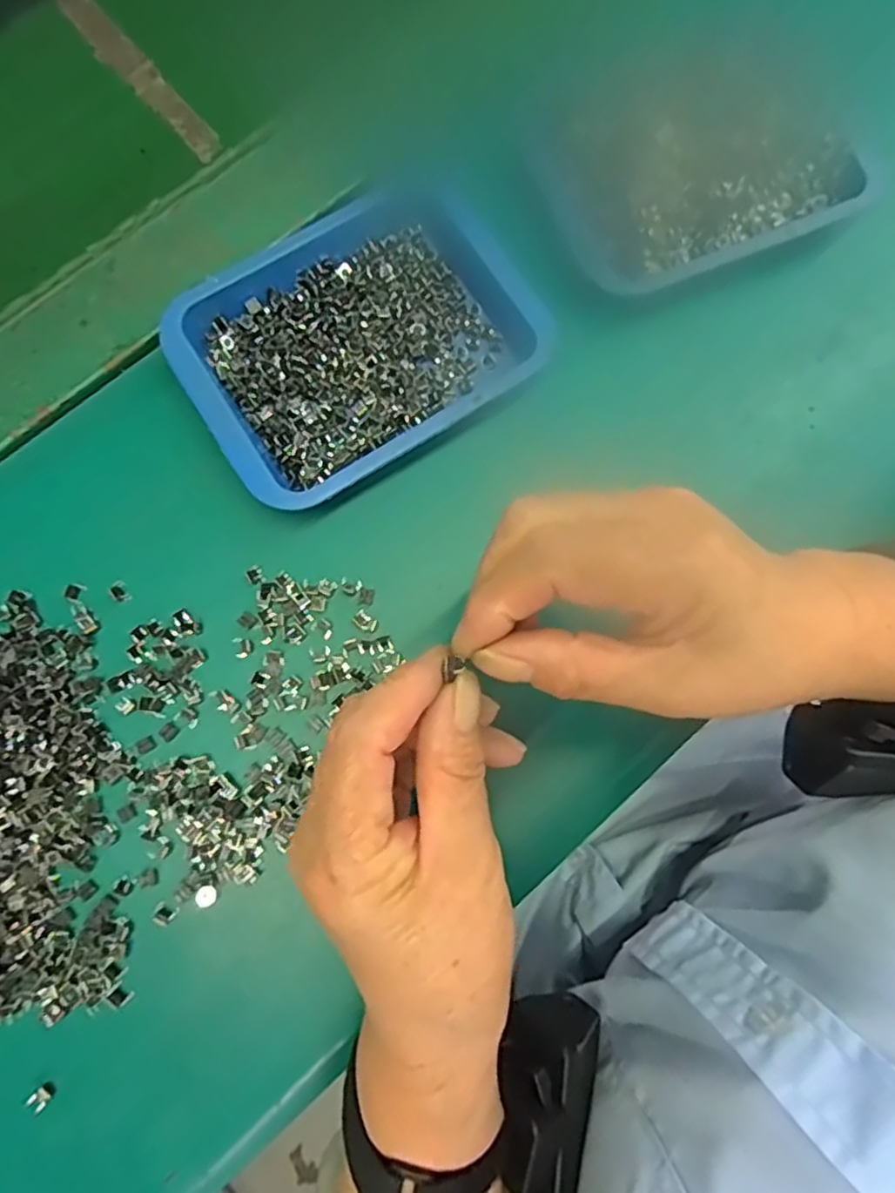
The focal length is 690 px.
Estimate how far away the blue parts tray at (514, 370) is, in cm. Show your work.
Opposite edges: (207, 426), (503, 246)
True size ≈ 16.2 cm
Apparent size = √((503 - 207)² + (426 - 246)²) = 346 px
Depth = focal length × true size / apparent size = 690 × 16.2 / 346 = 32.3 cm
